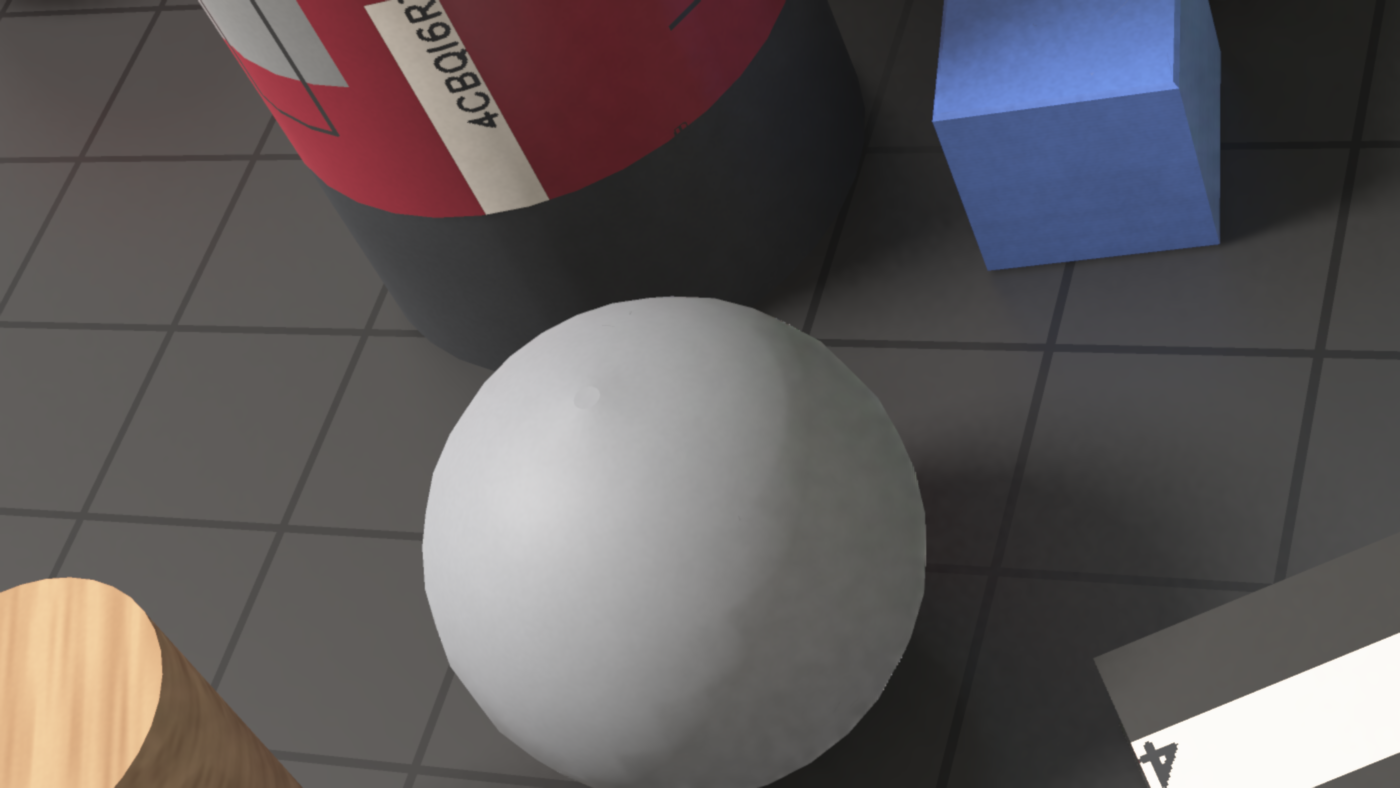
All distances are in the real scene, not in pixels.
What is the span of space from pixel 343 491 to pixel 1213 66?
15.4 cm

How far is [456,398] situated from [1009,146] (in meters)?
0.103

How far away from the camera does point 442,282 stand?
1.303 ft

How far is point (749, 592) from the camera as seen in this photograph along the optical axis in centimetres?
30.5

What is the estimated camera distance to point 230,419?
428 millimetres

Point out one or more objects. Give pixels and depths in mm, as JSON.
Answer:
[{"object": "block", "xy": [1081, 126], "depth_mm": 364}]

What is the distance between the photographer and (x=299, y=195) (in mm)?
457

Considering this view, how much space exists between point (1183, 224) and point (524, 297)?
10.1 centimetres

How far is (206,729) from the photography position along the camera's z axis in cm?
31.1

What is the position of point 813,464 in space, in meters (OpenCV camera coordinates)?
(0.014, 0.009, 0.311)

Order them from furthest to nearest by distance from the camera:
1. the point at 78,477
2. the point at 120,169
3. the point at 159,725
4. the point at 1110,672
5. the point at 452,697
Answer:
the point at 120,169 → the point at 78,477 → the point at 452,697 → the point at 1110,672 → the point at 159,725

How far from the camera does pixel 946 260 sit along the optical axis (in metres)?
0.397

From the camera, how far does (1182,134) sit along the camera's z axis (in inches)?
14.28

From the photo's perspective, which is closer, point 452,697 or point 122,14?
point 452,697

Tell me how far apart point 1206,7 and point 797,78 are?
6.5cm

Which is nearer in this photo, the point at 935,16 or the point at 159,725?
the point at 159,725

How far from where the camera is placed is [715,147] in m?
0.382

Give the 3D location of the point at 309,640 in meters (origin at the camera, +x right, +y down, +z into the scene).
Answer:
(-0.061, 0.038, 0.392)
